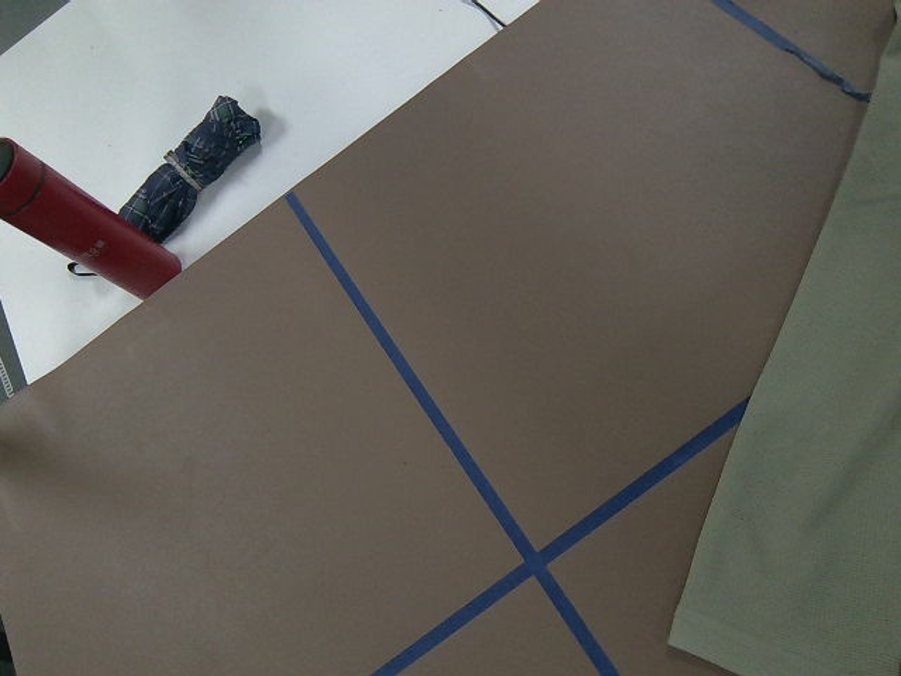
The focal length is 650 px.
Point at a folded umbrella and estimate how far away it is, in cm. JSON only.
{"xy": [190, 171], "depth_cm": 78.6}
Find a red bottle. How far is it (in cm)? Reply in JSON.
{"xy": [71, 213], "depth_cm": 64.4}
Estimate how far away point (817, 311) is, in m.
0.449
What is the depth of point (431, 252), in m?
0.553
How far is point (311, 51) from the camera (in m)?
0.828
